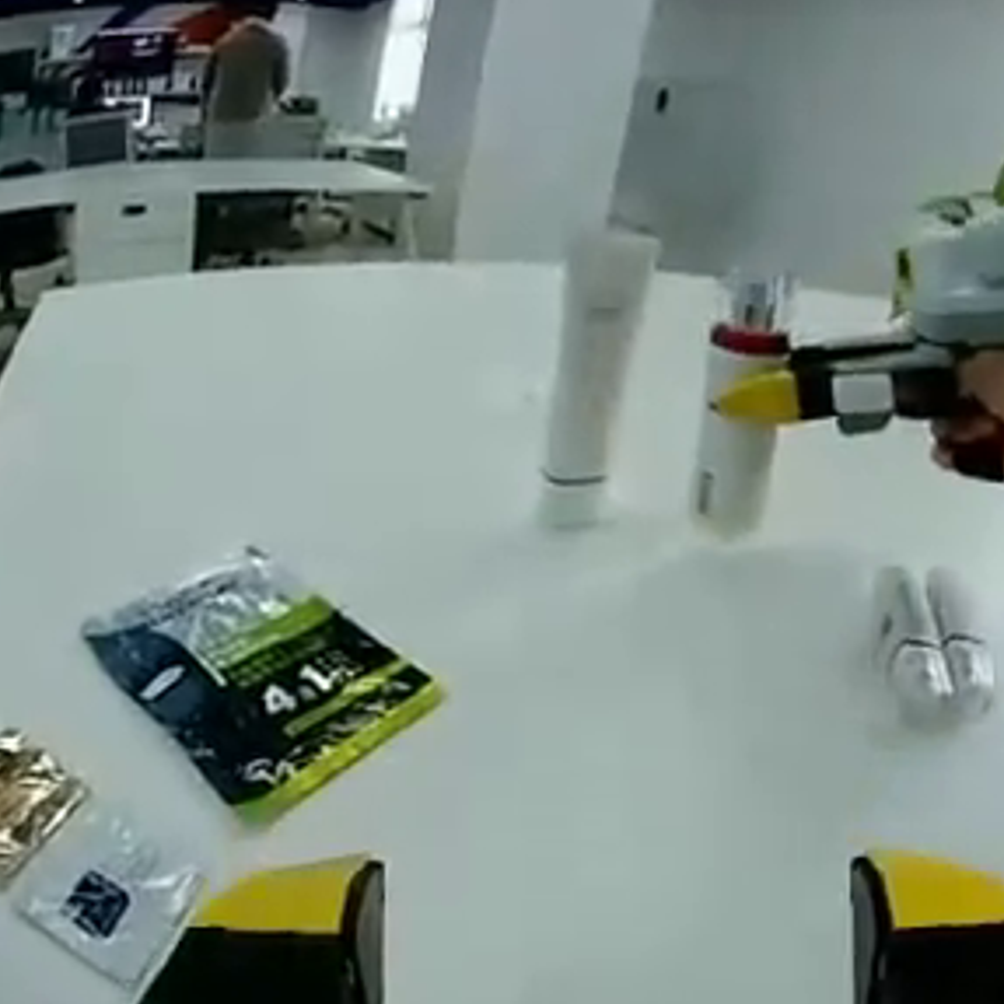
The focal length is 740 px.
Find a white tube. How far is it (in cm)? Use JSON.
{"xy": [610, 267], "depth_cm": 40.1}
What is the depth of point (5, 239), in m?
2.056
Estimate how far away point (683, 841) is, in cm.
27.6
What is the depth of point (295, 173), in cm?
234.3
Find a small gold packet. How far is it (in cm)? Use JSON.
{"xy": [8, 795], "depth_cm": 20.7}
